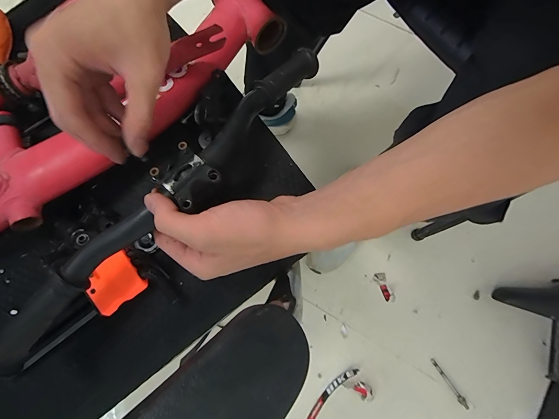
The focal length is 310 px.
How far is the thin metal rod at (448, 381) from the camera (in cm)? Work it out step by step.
Endpoints: (430, 359), (469, 409)
Physical span ≈ 13.9 cm
Span in the image = √((469 - 430)² + (409 - 359)²) = 63 px
Distance from the camera = focal length × physical span / span in the image = 310 × 13.9 / 63 = 68.4 cm
